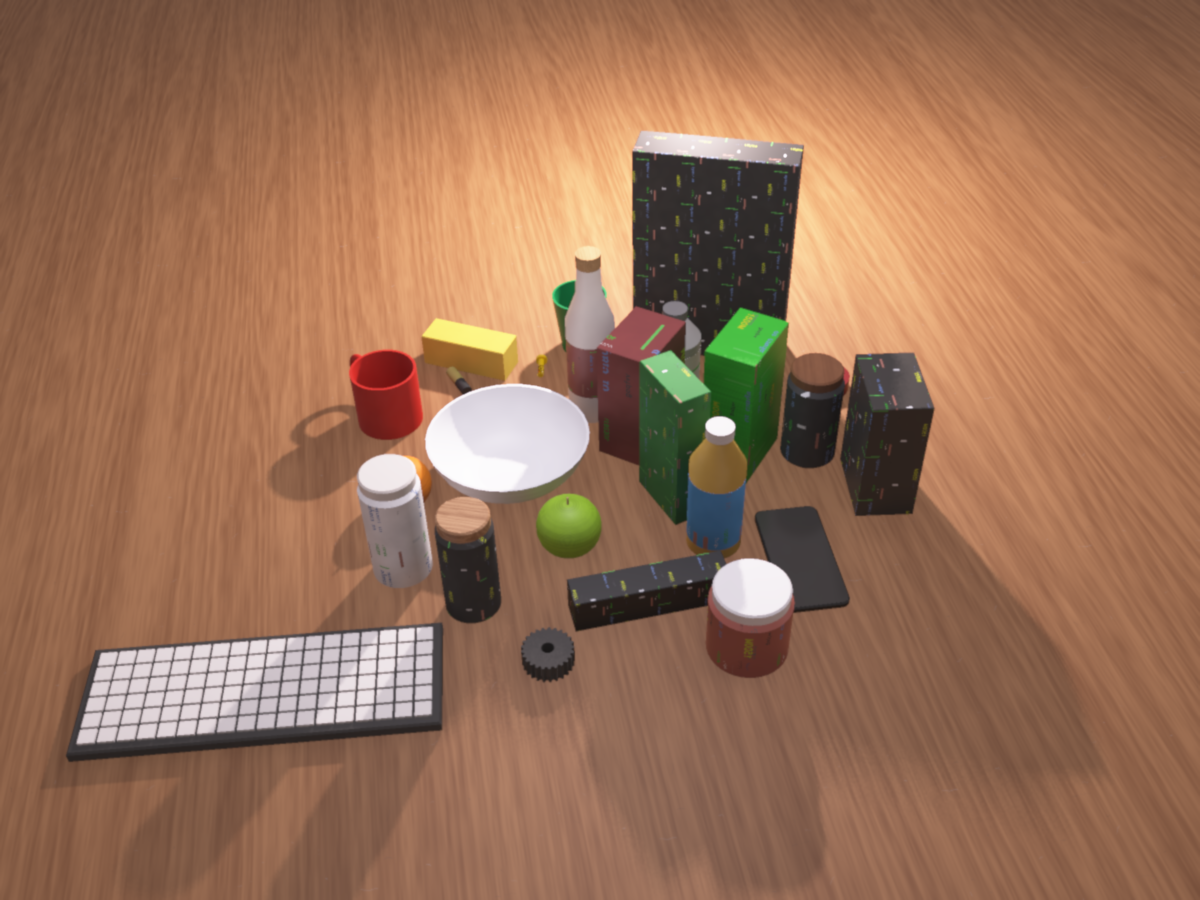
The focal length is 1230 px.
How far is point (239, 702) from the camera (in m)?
1.219
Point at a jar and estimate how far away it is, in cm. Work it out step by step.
Pixel: (812, 410)
Opposite edges: (805, 467), (819, 353)
Apparent size = √((819 - 805)² + (467 - 353)²) = 115 px
Real size ≈ 13.9 cm
Distance = focal length · real size / apparent size = 1230 · 13.9 / 115 = 148.7 cm
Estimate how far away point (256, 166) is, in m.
2.068
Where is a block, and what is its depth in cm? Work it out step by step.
Pixel: (470, 349)
Opposite edges: (421, 338), (517, 359)
Apparent size = √((517 - 421)² + (359 - 338)²) = 98 px
Real size ≈ 13.0 cm
Distance = focal length · real size / apparent size = 1230 · 13.0 / 98 = 163.2 cm
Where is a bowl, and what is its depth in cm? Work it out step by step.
Pixel: (507, 442)
Opposite edges: (426, 444), (587, 444)
Apparent size = 587 - 426 = 161 px
Real size ≈ 19.0 cm
Distance = focal length · real size / apparent size = 1230 · 19.0 / 161 = 145.2 cm
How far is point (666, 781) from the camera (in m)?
1.158
